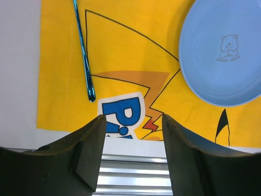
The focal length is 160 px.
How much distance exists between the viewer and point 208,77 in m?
0.278

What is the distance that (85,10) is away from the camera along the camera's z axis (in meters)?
0.227

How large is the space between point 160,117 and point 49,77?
196mm

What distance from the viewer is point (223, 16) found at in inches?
9.95

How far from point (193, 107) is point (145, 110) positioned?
0.090 metres

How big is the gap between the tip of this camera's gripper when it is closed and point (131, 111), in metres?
0.130

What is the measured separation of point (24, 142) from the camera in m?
0.268

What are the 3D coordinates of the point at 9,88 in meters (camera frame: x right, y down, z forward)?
(-0.189, -0.016, 0.242)

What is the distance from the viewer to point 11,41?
0.225 metres

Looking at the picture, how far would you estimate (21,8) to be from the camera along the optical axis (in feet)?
0.709

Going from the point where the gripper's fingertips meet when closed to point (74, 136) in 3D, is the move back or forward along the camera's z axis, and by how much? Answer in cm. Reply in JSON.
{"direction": "back", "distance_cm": 5.6}

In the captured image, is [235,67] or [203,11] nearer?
[203,11]

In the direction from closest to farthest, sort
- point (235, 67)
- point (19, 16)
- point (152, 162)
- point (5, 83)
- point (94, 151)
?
point (94, 151)
point (19, 16)
point (5, 83)
point (235, 67)
point (152, 162)

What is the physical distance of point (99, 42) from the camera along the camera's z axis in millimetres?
241

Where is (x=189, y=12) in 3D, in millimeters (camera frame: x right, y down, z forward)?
(81, -121, 224)

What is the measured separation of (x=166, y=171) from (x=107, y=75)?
22.8 cm

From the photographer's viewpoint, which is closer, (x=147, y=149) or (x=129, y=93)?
(x=129, y=93)

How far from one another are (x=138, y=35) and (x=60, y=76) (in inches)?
5.40

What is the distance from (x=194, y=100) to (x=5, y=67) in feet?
1.017

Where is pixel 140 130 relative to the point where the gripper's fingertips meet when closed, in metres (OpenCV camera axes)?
(0.014, 0.040, 0.142)

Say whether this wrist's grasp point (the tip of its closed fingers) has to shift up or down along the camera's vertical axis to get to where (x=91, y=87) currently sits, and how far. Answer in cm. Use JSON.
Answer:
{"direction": "up", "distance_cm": 3.7}

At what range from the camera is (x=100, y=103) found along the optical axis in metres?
0.267

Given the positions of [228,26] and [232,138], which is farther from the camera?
[232,138]

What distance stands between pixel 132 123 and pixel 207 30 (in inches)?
7.84

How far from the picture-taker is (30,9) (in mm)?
218

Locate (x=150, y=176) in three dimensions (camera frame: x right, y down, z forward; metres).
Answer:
(0.037, 0.161, 0.324)

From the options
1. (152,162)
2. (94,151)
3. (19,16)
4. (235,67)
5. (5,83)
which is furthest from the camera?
(152,162)
